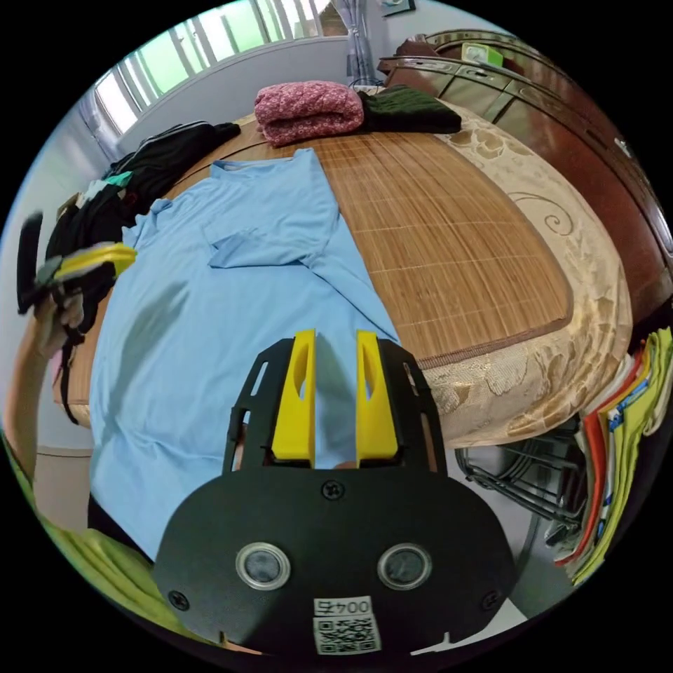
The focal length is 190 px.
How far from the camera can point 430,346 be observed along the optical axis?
0.183 m

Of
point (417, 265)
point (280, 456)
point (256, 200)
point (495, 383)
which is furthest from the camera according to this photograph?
point (256, 200)

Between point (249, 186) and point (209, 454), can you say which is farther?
point (249, 186)

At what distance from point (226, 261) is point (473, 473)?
3.109ft

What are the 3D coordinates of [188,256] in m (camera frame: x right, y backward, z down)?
(-0.268, -0.271, -0.150)

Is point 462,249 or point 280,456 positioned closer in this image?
point 280,456

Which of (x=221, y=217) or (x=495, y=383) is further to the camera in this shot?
(x=221, y=217)

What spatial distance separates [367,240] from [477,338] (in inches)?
7.02

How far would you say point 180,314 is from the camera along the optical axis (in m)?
0.233

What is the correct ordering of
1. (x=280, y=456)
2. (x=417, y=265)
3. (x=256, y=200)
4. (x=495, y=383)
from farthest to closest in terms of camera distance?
(x=256, y=200) → (x=417, y=265) → (x=495, y=383) → (x=280, y=456)

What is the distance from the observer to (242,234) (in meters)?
0.258

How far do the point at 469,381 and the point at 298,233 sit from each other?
0.268m

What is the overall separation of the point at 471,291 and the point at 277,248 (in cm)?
24.7

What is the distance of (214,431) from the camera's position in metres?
0.181

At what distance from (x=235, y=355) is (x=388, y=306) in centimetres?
17.6

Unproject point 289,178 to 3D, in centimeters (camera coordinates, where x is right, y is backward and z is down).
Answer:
(-8.7, -27.2, -29.0)

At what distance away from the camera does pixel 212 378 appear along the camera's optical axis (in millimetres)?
195

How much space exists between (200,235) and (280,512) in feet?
1.399

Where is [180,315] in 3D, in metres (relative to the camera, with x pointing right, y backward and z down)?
(-0.233, -0.232, -0.037)

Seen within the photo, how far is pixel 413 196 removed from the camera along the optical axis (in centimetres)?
25.5

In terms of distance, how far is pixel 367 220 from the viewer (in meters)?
0.244

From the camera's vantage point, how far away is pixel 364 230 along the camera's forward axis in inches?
9.35

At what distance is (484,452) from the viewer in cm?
50.5
